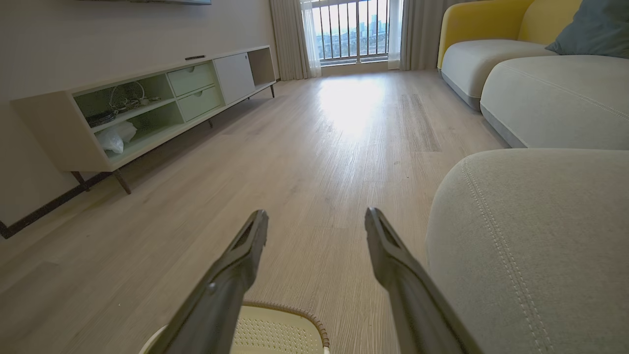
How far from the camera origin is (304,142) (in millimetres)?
1480

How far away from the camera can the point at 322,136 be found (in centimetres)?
153.1

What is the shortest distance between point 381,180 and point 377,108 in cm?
103.5

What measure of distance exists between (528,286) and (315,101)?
2.251 m

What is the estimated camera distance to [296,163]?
1.261 metres

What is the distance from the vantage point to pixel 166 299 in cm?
66.3

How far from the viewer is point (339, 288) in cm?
62.5

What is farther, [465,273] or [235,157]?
[235,157]

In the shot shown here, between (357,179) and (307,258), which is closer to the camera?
(307,258)

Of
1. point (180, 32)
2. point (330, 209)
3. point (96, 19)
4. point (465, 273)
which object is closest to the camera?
point (465, 273)

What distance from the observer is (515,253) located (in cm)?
25.3

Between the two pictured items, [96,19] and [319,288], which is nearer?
[319,288]

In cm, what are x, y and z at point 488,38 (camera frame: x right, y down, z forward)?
(152.0, -122.1, 207.6)

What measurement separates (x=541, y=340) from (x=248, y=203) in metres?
0.933

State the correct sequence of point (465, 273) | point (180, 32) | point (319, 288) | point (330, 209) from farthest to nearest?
point (180, 32)
point (330, 209)
point (319, 288)
point (465, 273)

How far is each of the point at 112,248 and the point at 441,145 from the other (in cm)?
148.5

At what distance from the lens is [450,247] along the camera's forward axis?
14.81 inches

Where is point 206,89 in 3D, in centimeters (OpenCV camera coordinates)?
(-72.3, -59.4, 162.9)

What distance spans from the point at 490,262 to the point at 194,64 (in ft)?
5.687

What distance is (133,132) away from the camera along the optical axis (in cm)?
128.3

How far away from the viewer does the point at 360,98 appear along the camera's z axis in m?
2.197

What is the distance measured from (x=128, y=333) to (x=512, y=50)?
2082 mm

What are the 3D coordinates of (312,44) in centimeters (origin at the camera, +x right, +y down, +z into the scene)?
(-2.2, -180.7, 329.2)
